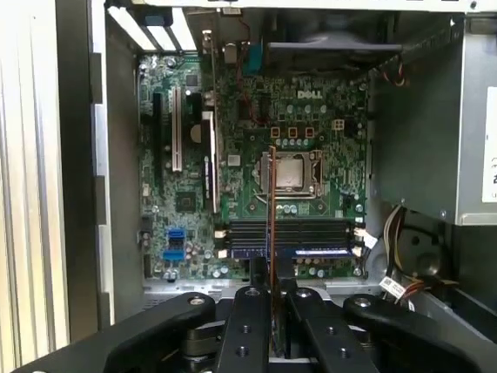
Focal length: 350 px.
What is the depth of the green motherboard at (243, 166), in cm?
38.1
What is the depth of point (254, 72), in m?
0.360
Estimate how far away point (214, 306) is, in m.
0.113
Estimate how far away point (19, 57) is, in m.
0.367
